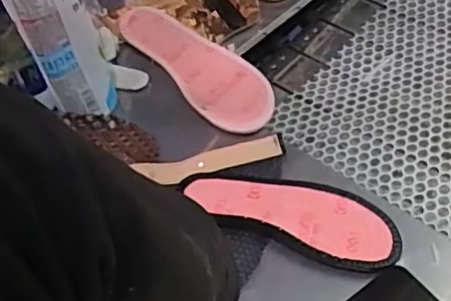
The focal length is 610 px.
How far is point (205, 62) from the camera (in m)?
0.704
